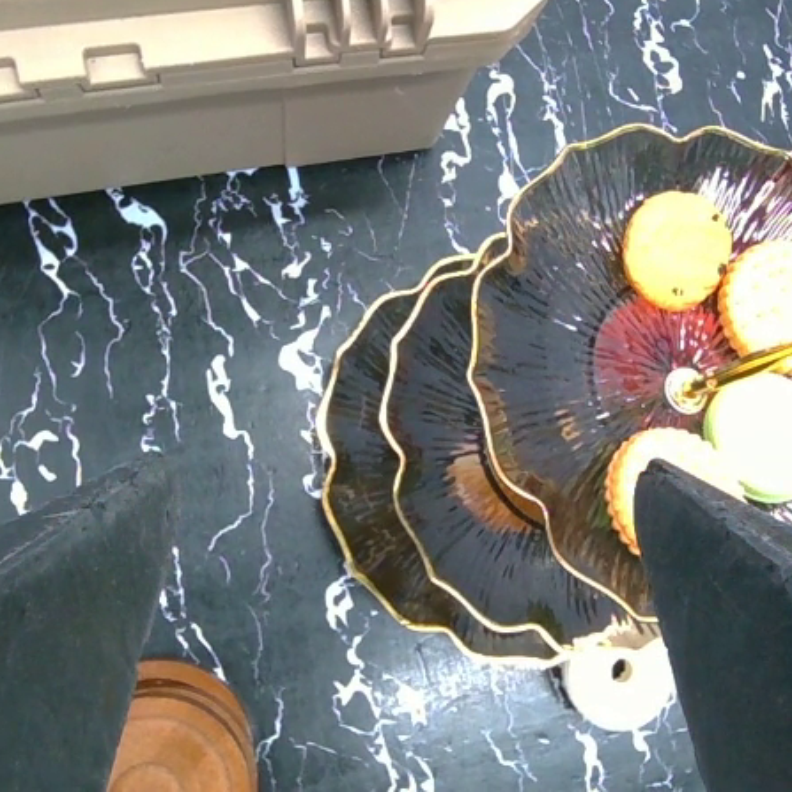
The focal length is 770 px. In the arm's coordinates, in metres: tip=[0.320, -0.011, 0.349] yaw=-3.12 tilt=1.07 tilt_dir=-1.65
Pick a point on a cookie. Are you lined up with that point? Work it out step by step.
Cookie: at (675, 243)
Spot straight below the gripper: (315, 503)
Error right in the picture ~ 0.110 m
Error up in the picture ~ 0.084 m
Picture right, in the arm's axes = (cos(yaw), sin(yaw)) = (cos(-3.12), sin(-3.12)) = (-1.000, -0.022)
Picture up, in the arm's axes = (-sin(yaw), cos(yaw)) = (0.022, -1.000)
Move = error right * picture right + error up * picture up = 0.110 * (-1.000, -0.022) + 0.084 * (0.022, -1.000) = (-0.108, -0.086) m
New position = tip + move = (0.320, -0.011) + (-0.108, -0.086) = (0.212, -0.097) m
Length of the move = sqrt((-0.108)**2 + (-0.086)**2) = 0.138 m
Lined up (within 0.02 m)? 0.138 >= 0.02, so no
